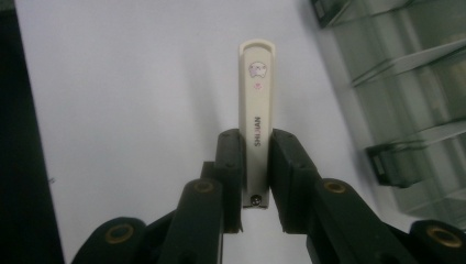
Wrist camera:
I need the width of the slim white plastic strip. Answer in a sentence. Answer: Width-wise, the slim white plastic strip comes in at 1 cm.
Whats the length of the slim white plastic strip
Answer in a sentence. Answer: In the real world, the longest dimension of the slim white plastic strip is about 6 cm.
